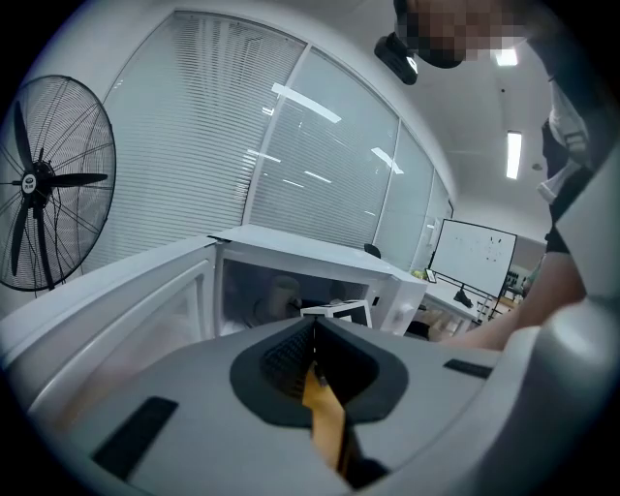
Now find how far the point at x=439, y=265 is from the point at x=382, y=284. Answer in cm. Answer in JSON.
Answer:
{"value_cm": 246.0}
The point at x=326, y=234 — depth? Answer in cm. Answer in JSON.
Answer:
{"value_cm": 100.1}
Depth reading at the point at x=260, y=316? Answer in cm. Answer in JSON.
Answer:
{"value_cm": 35.7}
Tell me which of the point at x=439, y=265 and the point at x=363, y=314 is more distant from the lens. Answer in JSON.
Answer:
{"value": "point at x=439, y=265"}
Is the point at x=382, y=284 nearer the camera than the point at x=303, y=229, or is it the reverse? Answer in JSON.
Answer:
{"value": "point at x=382, y=284"}
